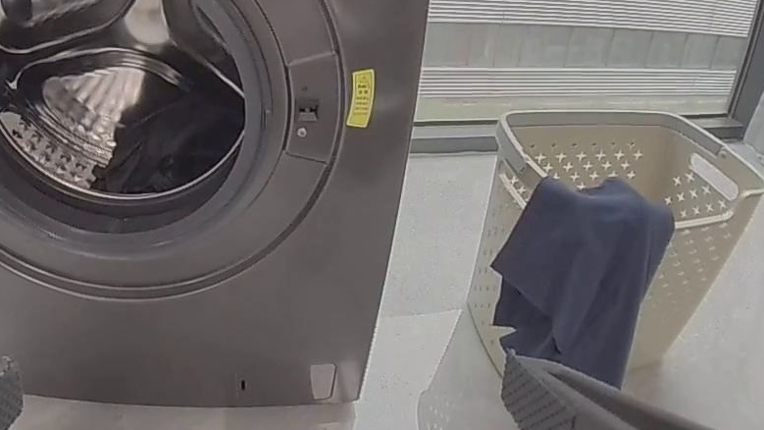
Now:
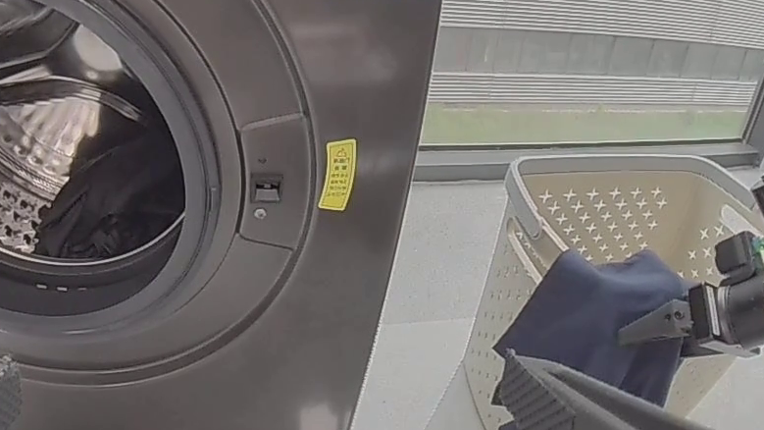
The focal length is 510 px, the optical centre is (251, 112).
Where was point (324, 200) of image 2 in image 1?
[350, 119]
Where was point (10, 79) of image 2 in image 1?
[66, 53]
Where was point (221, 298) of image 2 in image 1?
[268, 208]
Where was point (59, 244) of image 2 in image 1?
[121, 186]
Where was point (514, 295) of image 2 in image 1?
[505, 225]
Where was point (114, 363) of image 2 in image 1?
[176, 276]
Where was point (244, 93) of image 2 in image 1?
[291, 36]
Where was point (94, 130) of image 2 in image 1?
[136, 98]
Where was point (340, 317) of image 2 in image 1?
[363, 223]
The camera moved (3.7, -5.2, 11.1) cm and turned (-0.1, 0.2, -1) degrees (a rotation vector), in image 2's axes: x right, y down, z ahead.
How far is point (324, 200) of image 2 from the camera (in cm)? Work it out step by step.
Same point in image 1: (350, 119)
Lens distortion: small
Without the rotation = (350, 119) rotated by (0.1, -0.2, 1) degrees = (348, 120)
Parallax in y = 120 − 200 = -80 px
Pixels from centre = 120 − 112 = 8 px
Depth = (focal length × move down − pixels from centre × move ahead) ÷ parallax = (510 × (-5.2) − 8 × 11.1) ÷ (-80) = (-2652 − 88.8) ÷ (-80) = -2740.8 ÷ (-80) = 34.3 cm
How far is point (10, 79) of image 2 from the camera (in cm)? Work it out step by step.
Same point in image 1: (66, 53)
Lens distortion: too large to triangulate
Depth ≈ 62.5 cm
